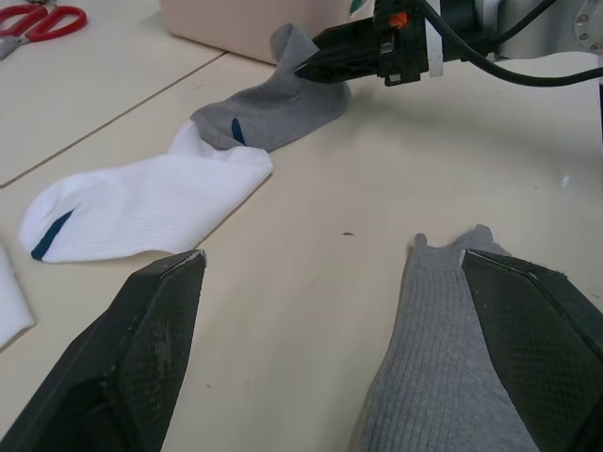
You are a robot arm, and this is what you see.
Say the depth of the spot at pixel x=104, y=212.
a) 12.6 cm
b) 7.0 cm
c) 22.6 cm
c
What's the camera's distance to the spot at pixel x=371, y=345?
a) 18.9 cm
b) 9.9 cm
a
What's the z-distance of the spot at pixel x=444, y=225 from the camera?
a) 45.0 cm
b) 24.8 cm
b
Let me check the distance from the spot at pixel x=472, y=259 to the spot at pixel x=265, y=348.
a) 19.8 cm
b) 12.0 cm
b
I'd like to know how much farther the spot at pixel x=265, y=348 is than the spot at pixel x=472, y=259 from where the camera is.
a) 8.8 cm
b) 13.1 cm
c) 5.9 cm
a
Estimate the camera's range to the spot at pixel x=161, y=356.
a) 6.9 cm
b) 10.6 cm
a
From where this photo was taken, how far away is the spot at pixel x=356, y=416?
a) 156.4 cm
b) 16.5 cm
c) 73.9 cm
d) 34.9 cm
b
